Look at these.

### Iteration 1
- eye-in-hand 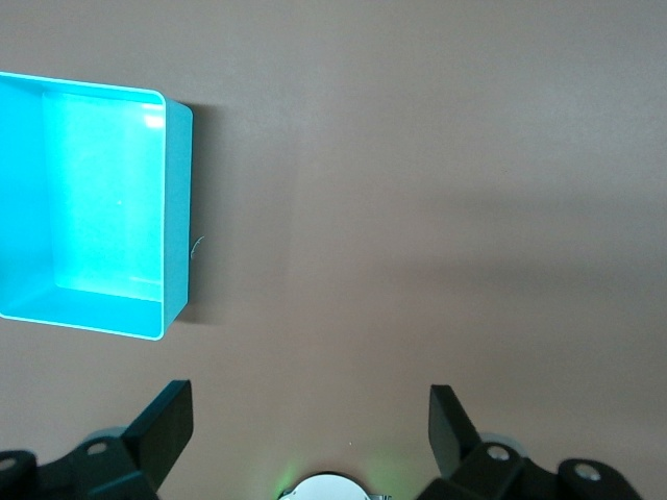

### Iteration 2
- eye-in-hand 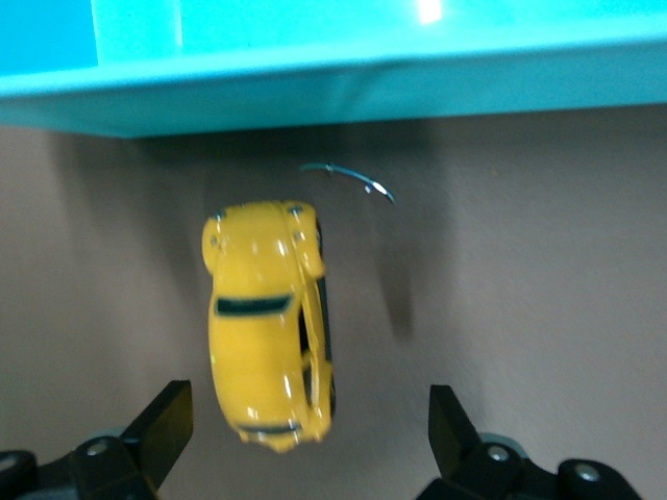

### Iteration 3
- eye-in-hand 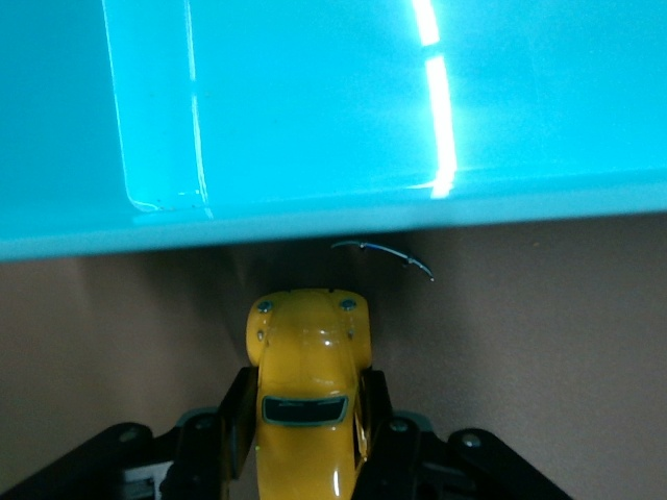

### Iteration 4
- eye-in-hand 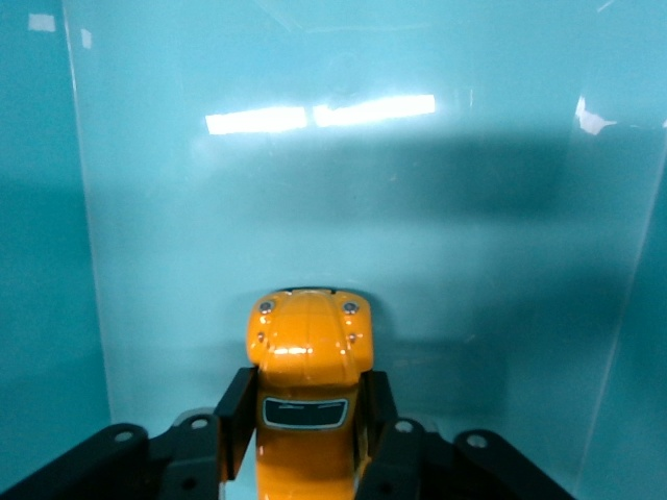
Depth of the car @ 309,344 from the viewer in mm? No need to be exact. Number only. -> 142
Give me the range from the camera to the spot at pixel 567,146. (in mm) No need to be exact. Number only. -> 144
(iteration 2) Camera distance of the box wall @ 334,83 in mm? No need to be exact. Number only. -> 106
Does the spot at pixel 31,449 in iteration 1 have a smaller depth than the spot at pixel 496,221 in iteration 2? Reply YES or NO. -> NO
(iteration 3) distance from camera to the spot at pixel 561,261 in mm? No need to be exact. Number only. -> 161
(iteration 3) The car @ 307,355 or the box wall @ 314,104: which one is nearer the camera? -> car
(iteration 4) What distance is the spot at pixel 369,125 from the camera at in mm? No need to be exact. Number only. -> 153
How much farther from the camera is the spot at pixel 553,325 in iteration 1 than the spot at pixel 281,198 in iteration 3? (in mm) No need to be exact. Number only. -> 444
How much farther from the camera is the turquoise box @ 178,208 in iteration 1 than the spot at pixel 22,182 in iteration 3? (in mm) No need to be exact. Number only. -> 435
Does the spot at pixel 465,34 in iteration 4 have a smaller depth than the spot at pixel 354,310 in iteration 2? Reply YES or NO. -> YES
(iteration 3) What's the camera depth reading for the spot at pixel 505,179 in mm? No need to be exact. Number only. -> 161
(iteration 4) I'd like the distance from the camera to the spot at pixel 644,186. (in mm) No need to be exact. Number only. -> 143
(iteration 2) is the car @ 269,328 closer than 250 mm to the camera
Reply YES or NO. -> YES
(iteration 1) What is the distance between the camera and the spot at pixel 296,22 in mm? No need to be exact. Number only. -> 530
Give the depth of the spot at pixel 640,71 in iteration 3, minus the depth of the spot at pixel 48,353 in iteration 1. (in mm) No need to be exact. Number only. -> -531
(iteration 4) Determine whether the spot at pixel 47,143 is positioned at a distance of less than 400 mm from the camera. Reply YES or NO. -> YES
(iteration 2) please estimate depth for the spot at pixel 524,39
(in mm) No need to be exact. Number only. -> 85
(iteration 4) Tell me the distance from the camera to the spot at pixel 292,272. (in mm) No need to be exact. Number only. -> 175
